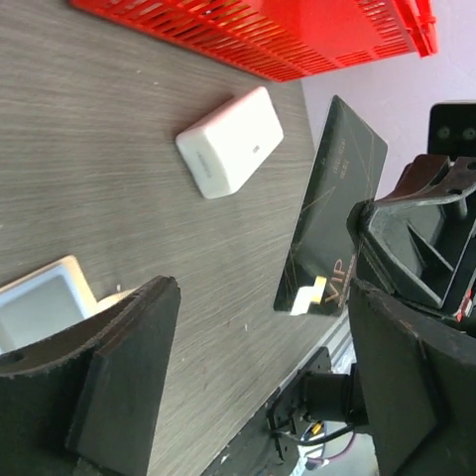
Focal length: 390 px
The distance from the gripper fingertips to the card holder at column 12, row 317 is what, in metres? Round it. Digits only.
0.18
